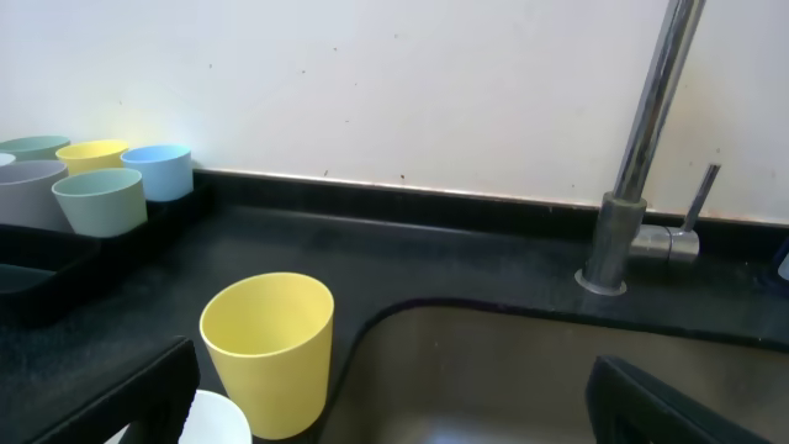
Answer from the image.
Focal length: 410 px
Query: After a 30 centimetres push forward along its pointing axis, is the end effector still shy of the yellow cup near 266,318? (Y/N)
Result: N
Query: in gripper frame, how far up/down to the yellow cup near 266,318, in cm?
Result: 11.3 centimetres down
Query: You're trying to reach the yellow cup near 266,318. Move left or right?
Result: Left
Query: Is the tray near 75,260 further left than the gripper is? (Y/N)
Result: Y
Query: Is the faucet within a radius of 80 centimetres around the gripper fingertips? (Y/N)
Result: Y
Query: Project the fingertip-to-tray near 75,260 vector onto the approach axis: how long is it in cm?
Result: 22.4 centimetres
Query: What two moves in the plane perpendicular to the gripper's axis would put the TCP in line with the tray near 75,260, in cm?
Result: 28.9 centimetres left, then 12.4 centimetres down
